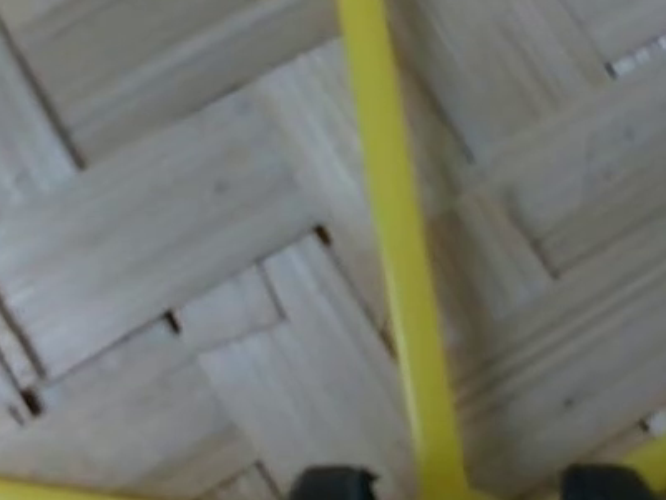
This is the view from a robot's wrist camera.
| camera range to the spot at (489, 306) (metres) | 0.124 |
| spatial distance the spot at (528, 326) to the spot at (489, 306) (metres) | 0.004 |
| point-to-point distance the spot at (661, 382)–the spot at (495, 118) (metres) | 0.026 |
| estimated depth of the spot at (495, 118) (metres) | 0.128 |
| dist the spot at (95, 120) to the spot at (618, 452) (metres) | 0.053 |
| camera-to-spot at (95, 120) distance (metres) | 0.131 |
